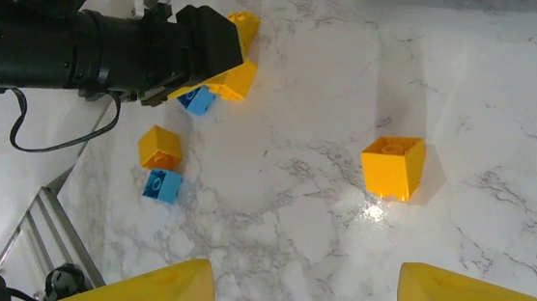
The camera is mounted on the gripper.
Cutting a taut straight cable from the camera to each object, which object, the yellow lego at pixel (393, 160) or the blue lego at pixel (163, 183), gets the longer cable? Answer: the blue lego
In a depth map from this camera where larger values mean farther, would the blue lego at pixel (163, 183) have a smaller value than the yellow lego at pixel (393, 160)? Answer: no
If I want a cropped picture showing the yellow lego at pixel (393, 160) without the blue lego at pixel (163, 183), should I cut from the right or left side? Answer: left
Is the strip of image to the left of the blue lego at pixel (163, 183) narrower than the strip to its right? Answer: yes
For a person standing where the camera is and facing the same way, which hand, right or left, is nearer to the yellow lego at pixel (393, 160)? Answer: right
